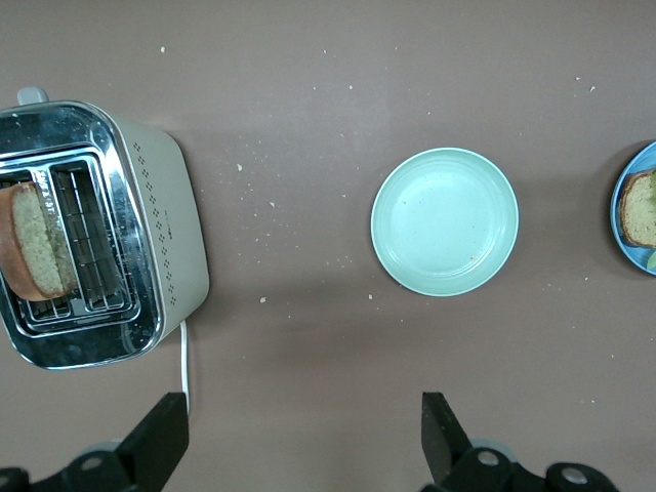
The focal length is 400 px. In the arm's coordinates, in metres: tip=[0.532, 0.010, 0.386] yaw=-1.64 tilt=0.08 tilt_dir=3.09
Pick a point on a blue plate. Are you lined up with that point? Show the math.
Blue plate: at (445, 215)
Going straight down, the gripper lands at: (323, 246)
Gap right in the picture ≈ 0.169 m
Gap up in the picture ≈ 0.040 m
Picture right, in the arm's axes = (cos(yaw), sin(yaw)) = (cos(-1.64), sin(-1.64)) = (-0.069, -0.998)
Picture up, in the arm's axes = (-sin(yaw), cos(yaw)) = (0.998, -0.069)
Move = gap right · picture right + gap up · picture up = 0.169 · (-0.069, -0.998) + 0.040 · (0.998, -0.069) = (0.028, -0.171) m
New position = tip + move = (0.532, 0.010) + (0.028, -0.171) = (0.560, -0.161) m
Length of the move = √(0.028² + (-0.171)²) = 0.173 m
Lined up (within 0.02 m)? 0.173 ≥ 0.02, so no
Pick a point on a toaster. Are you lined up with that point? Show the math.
Toaster: at (110, 176)
Going straight down, the gripper lands at: (323, 246)
Gap right in the picture ≈ -0.187 m
Gap up in the picture ≈ 0.099 m
Picture right, in the arm's axes = (cos(yaw), sin(yaw)) = (cos(-1.64), sin(-1.64)) = (-0.069, -0.998)
Picture up, in the arm's axes = (-sin(yaw), cos(yaw)) = (0.998, -0.069)
Move = gap right · picture right + gap up · picture up = -0.187 · (-0.069, -0.998) + 0.099 · (0.998, -0.069) = (0.112, 0.180) m
New position = tip + move = (0.532, 0.010) + (0.112, 0.180) = (0.644, 0.190) m
Length of the move = √(0.112² + 0.180²) = 0.212 m
Lined up (within 0.02 m)? 0.212 ≥ 0.02, so no
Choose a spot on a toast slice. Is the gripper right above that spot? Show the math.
Toast slice: at (37, 267)
Going straight down, the gripper lands at: (323, 246)
Gap right in the picture ≈ -0.240 m
Gap up in the picture ≈ 0.024 m, ignoring height (the point only appears below the landing spot because of the viewpoint)
Picture right, in the arm's axes = (cos(yaw), sin(yaw)) = (cos(-1.64), sin(-1.64)) = (-0.069, -0.998)
Picture up, in the arm's axes = (-sin(yaw), cos(yaw)) = (0.998, -0.069)
Move = gap right · picture right + gap up · picture up = -0.240 · (-0.069, -0.998) + 0.024 · (0.998, -0.069) = (0.041, 0.238) m
New position = tip + move = (0.532, 0.010) + (0.041, 0.238) = (0.573, 0.248) m
Length of the move = √(0.041² + 0.238²) = 0.242 m
Lined up (within 0.02 m)? 0.242 ≥ 0.02, so no
